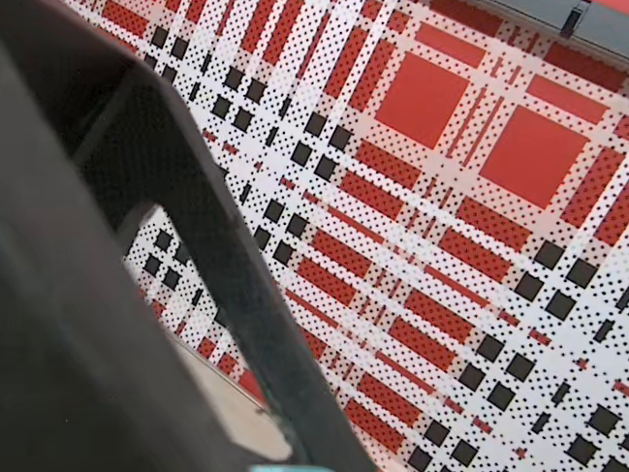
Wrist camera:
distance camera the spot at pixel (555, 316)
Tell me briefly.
Roughly 67.2 cm from the viewpoint.

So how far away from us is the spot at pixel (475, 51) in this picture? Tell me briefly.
I'd say 66.5 cm.

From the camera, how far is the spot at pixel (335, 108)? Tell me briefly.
Somewhere near 71.1 cm.

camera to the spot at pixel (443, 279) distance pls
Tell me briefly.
Close to 69.8 cm.

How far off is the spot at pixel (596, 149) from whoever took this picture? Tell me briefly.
64.5 cm.

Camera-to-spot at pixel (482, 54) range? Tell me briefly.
Its depth is about 66.3 cm.

